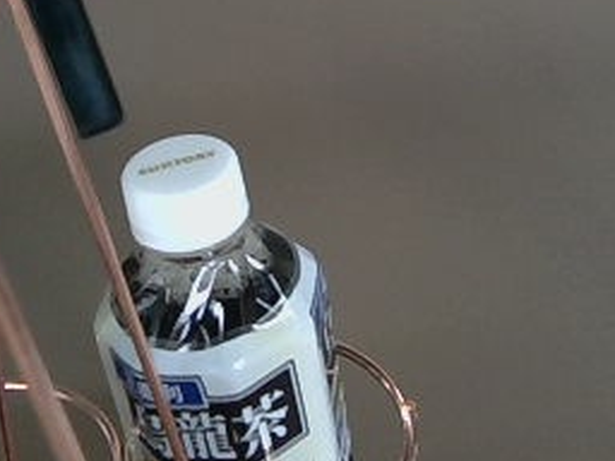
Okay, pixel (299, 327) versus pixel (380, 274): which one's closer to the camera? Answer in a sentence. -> Of pixel (299, 327) and pixel (380, 274), the lower depth value goes to pixel (299, 327).
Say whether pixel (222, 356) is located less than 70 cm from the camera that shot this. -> yep
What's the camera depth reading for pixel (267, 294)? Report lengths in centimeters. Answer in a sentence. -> Looking through the camera, pixel (267, 294) is about 28.8 cm away.
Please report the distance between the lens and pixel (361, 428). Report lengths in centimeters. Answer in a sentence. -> The range from the camera to pixel (361, 428) is 49.0 cm.
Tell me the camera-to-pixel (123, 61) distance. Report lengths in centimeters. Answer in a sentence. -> Measured from the camera, pixel (123, 61) is 75.6 cm away.
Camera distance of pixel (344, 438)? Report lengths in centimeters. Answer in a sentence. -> The distance between the lens and pixel (344, 438) is 33.1 cm.
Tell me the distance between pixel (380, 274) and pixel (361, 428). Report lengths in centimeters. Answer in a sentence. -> The direct distance between pixel (380, 274) and pixel (361, 428) works out to 10.0 cm.
